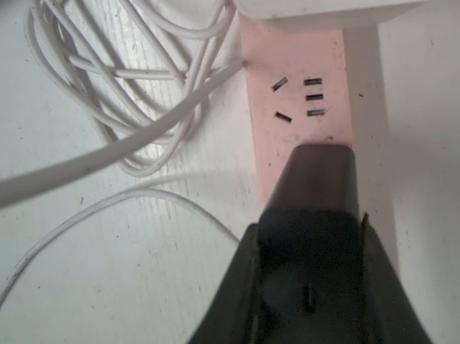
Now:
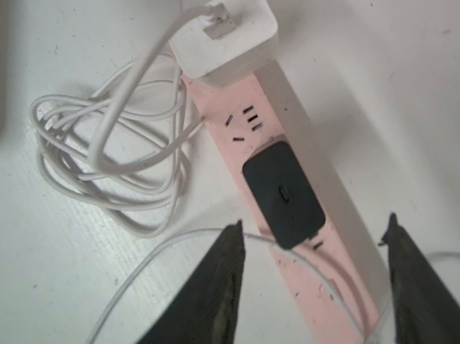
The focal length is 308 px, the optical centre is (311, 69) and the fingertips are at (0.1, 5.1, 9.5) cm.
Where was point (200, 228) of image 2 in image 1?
[197, 203]
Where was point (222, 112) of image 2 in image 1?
[274, 68]
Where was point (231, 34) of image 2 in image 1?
out of view
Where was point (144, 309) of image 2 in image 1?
[104, 246]
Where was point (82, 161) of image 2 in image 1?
[79, 42]
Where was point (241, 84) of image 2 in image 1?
[316, 39]
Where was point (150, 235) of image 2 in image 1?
[134, 170]
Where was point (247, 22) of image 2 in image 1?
out of view
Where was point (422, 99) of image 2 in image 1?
out of view
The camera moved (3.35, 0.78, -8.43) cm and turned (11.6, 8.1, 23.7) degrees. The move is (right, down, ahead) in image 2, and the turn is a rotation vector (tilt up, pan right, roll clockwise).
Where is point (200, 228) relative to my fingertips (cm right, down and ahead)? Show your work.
Match in image 1: (197, 203)
Lens distortion: small
With the camera's turn undone = (197, 203) rotated by (-11.6, -8.1, -23.7) degrees = (218, 348)
Parallax in y = 348 − 228 = 120 px
Pixels from centre = 348 − 69 = 279 px
Depth = (focal length × move down − pixels from centre × move ahead) / parallax = (308 × 0.78 − 279 × (-8.43)) / 120 = (240.24 − (-2351.97)) / 120 = 2592.21 / 120 = 21.6 cm
Right of the camera ≈ -7.8 cm
Down from the camera ≈ 10.4 cm
From the fingertips = (right, down, depth) − fingertips = (-7.8, 10.4, 21.6) − (0.1, 5.1, 9.5) = (-7.9, 5.3, 12.1) cm
Between the fingers? no
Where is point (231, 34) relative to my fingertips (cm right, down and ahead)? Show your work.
Match in image 1: out of view, so can't triangulate
Estimated depth ≈ 16.2 cm
Right of the camera = (x − centre x) × depth / focal length = (231 − 311) × 16.2 / 308 = -4.2 cm
Down from the camera = (y − centre y) × depth / focal length = (34 − 69) × 16.2 / 308 = -1.8 cm
From the fingertips = (right, down, depth) − fingertips = (-4.2, -1.8, 16.2) − (0.1, 5.1, 9.5) = (-4.3, -6.9, 6.7) cm
Between the fingers? no
